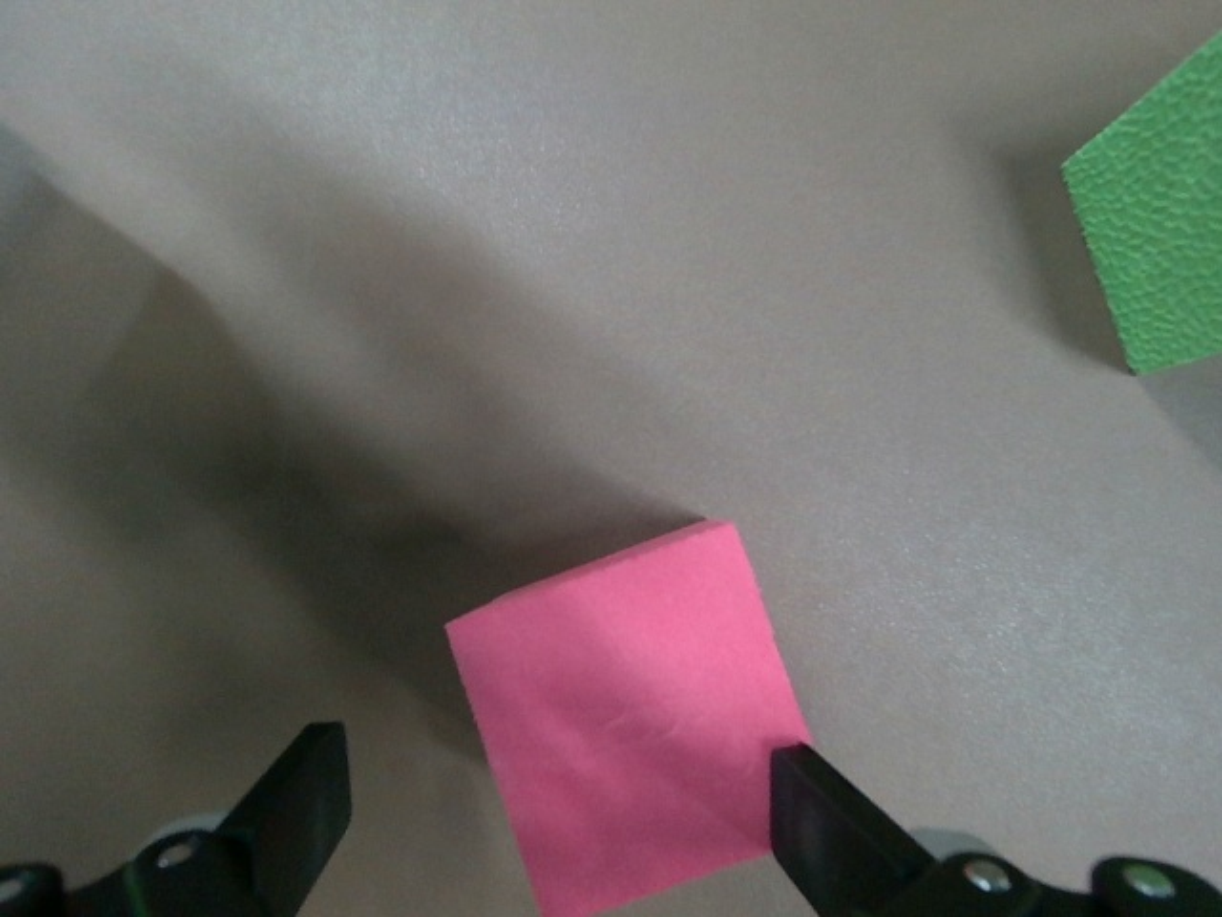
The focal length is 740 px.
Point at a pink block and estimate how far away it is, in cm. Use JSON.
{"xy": [631, 688], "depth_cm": 13.8}
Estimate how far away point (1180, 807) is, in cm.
18.4
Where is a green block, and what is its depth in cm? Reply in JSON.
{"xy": [1142, 182], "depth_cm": 16.9}
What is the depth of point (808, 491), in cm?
19.6
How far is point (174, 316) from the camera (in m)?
0.212
